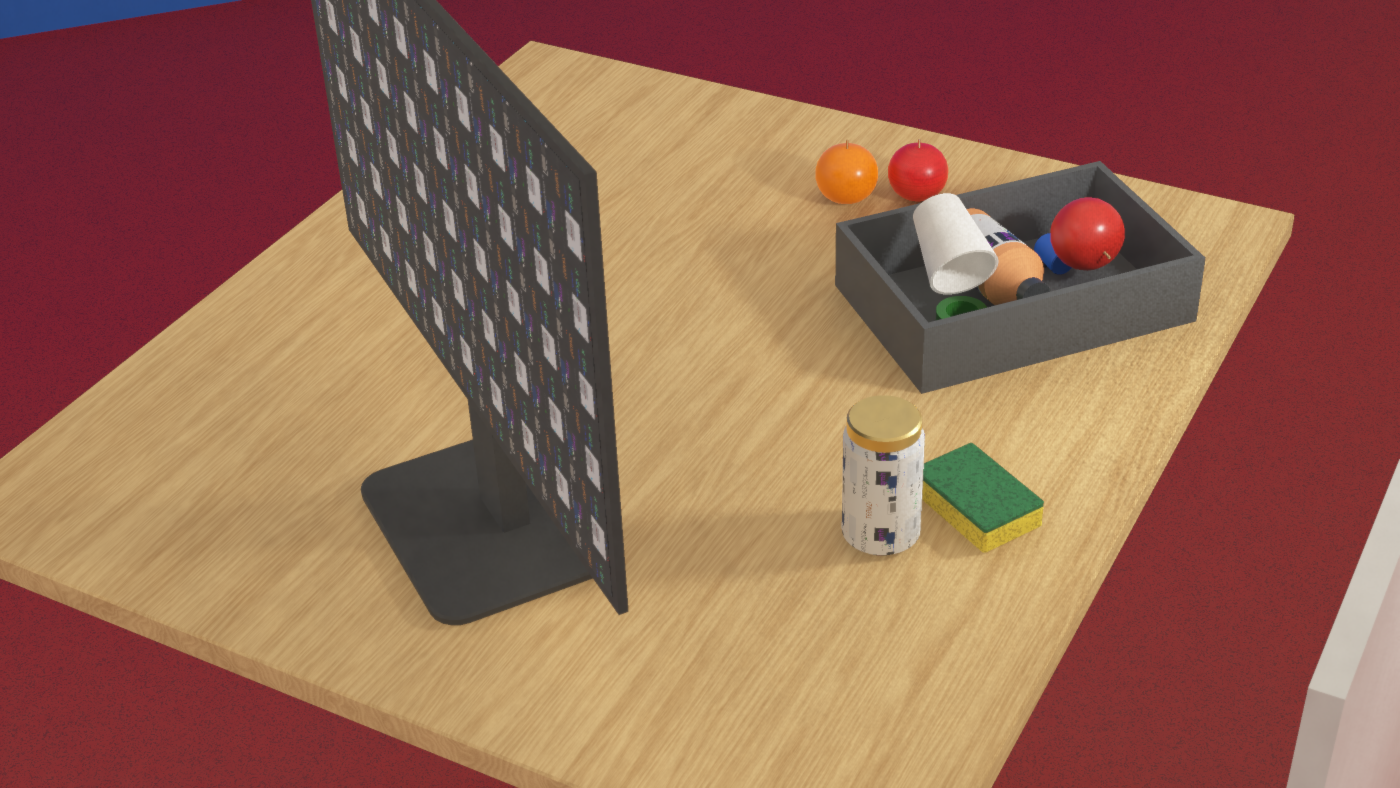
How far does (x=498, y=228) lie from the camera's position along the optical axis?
4.633ft

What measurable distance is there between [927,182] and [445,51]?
825mm

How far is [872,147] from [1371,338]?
4.173 ft

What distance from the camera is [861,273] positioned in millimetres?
1941

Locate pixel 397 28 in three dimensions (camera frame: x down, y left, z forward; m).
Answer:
(-0.276, 0.229, 1.495)

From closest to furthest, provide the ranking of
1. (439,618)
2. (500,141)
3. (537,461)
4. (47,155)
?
(500,141), (537,461), (439,618), (47,155)

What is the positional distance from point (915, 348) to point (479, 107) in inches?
24.59

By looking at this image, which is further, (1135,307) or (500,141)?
(1135,307)

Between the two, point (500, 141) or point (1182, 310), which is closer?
point (500, 141)

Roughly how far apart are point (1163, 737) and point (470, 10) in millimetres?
2361

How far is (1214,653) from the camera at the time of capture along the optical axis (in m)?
2.597

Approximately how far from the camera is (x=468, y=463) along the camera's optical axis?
1791mm

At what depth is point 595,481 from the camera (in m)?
1.384

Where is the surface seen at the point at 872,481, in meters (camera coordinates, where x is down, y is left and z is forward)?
(0.072, -0.143, 1.634)

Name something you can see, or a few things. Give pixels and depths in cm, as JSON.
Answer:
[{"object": "sponge", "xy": [980, 497], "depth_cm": 170.1}, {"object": "monitor", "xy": [487, 306], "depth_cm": 150.2}]

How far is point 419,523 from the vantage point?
1.726 m

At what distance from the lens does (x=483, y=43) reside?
159.78 inches

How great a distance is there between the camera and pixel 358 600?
5.462 ft
